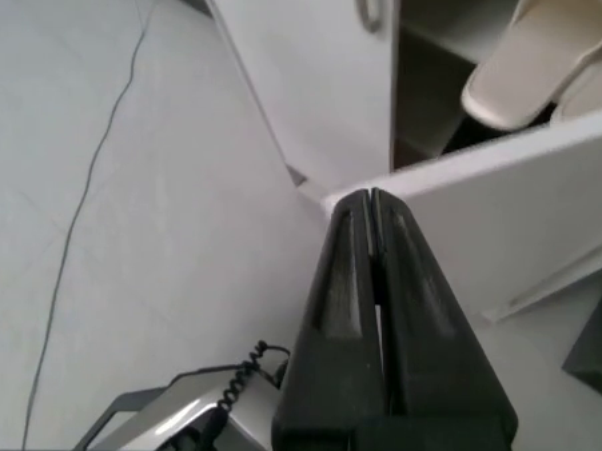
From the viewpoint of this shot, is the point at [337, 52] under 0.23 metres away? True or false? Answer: false
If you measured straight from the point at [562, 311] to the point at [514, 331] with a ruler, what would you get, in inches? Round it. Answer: 5 inches
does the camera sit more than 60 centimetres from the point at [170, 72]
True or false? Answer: true
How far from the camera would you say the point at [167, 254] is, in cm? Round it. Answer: 125 centimetres
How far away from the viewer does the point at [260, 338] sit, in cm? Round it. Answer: 111 centimetres
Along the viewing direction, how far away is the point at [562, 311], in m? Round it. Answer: 0.98 metres
